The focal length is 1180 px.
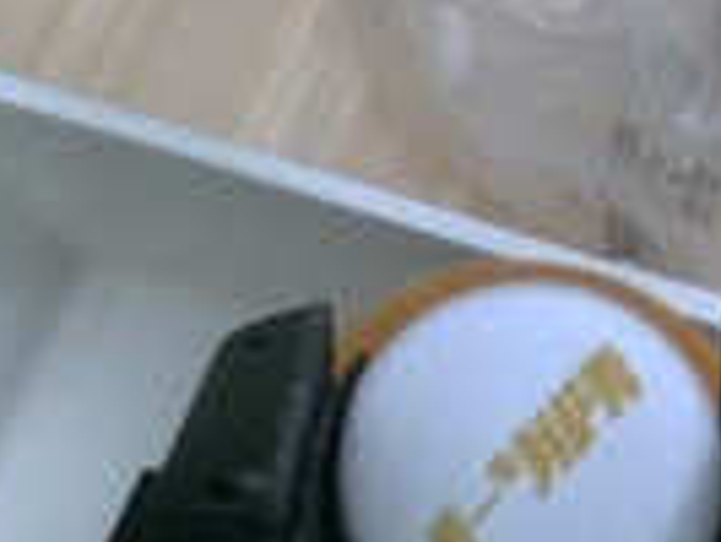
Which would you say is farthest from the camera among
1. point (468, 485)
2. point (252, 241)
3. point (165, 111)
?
point (165, 111)

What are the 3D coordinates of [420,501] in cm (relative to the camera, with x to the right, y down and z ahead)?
(0.5, 1.8, 8.9)

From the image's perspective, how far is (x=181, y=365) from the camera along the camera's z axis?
0.262 meters

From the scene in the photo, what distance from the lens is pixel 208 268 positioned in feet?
0.801

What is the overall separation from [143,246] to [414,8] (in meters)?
0.075

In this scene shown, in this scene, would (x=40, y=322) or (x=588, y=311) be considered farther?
(x=40, y=322)

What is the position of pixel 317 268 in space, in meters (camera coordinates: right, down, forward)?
(-0.008, 0.000, 0.219)

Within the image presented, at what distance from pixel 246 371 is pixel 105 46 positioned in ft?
0.695

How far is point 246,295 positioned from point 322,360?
159 millimetres

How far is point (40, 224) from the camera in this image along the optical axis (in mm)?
255

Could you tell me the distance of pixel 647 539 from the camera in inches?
3.42

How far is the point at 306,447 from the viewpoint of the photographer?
86mm

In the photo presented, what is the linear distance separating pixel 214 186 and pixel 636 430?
12.2 cm

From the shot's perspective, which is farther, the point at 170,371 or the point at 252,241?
the point at 170,371

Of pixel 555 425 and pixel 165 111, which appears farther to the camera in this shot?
pixel 165 111

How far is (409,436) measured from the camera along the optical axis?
0.297 ft

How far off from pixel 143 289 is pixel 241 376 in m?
0.178

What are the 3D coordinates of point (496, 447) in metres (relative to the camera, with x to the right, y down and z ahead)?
(0.010, 0.014, 0.089)

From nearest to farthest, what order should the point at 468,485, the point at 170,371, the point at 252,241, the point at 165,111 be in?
1. the point at 468,485
2. the point at 252,241
3. the point at 170,371
4. the point at 165,111

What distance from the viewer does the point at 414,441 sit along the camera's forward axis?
90mm

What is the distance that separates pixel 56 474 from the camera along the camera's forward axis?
259mm

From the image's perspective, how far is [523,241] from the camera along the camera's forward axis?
17.9 cm

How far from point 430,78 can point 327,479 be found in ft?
0.475
